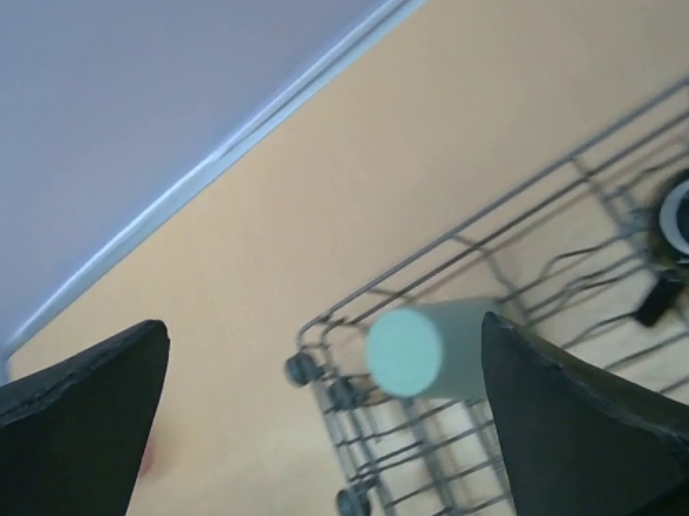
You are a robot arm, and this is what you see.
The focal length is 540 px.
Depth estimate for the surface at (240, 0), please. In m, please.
The depth is 0.526 m.
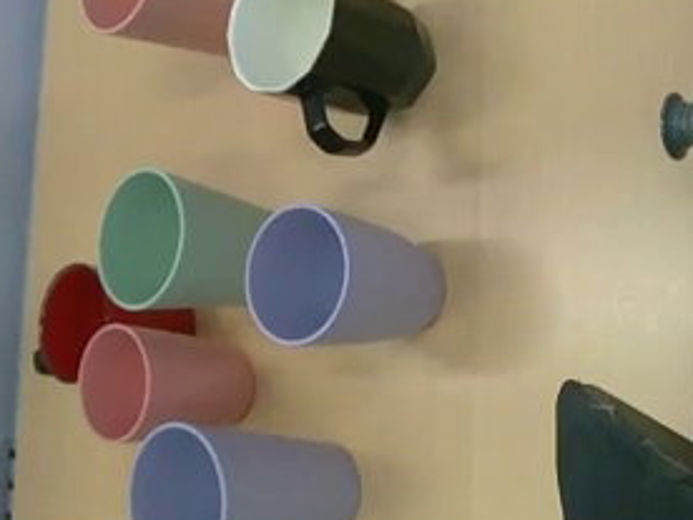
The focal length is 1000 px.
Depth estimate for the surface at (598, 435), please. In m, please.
The depth is 0.124 m.
